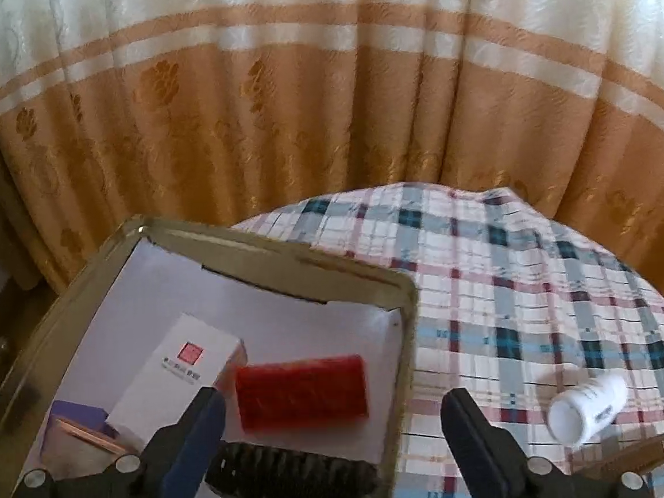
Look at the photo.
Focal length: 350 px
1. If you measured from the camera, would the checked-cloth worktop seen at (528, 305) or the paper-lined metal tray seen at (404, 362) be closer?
The paper-lined metal tray
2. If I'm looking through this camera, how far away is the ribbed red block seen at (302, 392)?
~16 centimeters
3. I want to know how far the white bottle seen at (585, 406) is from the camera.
~15 centimeters
